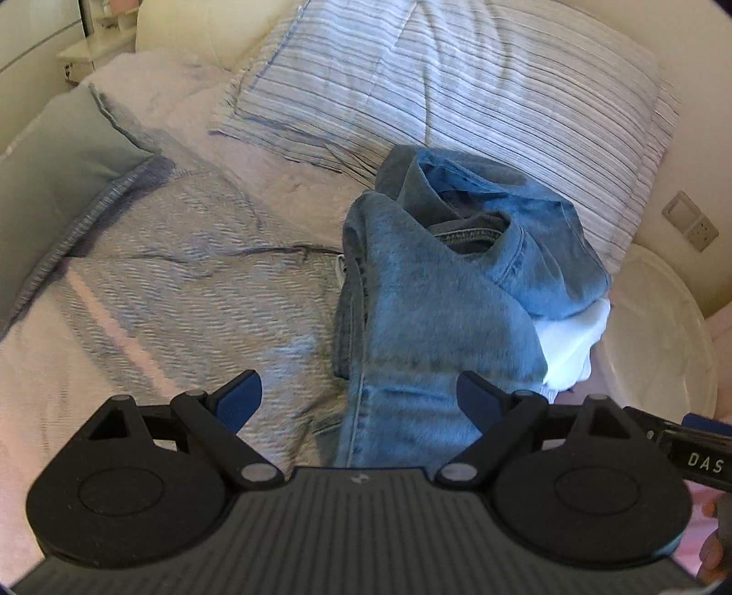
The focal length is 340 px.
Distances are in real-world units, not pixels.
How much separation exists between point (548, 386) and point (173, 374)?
1.547 ft

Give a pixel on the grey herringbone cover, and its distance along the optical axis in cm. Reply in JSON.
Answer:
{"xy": [192, 293], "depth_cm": 41.5}

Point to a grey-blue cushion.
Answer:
(55, 183)

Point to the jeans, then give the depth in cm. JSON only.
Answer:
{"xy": [435, 321], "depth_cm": 28.3}

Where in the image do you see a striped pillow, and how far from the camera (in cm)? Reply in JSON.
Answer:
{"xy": [458, 87], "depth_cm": 40.9}

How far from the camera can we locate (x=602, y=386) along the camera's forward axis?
462 millimetres

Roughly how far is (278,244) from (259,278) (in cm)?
5.5

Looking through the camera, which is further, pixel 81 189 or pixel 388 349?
pixel 81 189

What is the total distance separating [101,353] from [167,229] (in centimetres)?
20.5

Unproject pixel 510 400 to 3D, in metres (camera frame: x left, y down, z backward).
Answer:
(-0.047, 0.033, -0.097)

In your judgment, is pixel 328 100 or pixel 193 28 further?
pixel 193 28

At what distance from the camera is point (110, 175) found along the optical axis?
1.299ft

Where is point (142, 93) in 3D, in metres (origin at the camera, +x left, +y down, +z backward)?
(0.475, -0.438, -0.524)

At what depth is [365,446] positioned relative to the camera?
0.312 meters

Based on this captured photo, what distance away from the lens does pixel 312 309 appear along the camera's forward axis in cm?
41.3

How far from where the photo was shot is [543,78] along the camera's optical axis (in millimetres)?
366

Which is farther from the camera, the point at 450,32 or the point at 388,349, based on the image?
the point at 450,32

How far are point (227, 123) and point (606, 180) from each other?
1.944 feet

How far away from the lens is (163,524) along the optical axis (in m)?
0.041

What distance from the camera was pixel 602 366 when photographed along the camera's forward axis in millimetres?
465

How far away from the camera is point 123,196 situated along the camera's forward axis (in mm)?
443
